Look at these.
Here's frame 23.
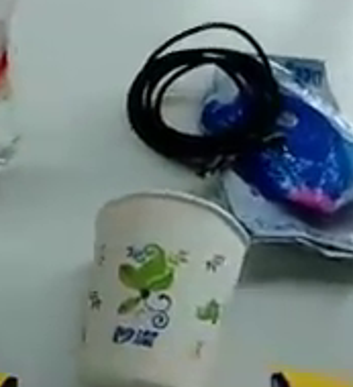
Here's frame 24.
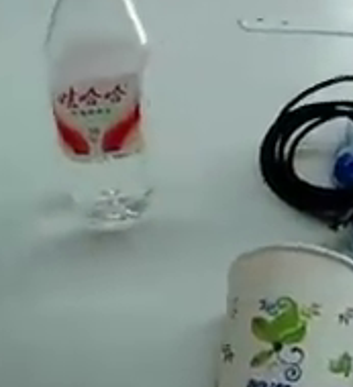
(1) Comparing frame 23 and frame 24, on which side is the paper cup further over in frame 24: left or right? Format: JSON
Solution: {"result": "right"}
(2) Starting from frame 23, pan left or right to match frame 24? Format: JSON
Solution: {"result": "left"}
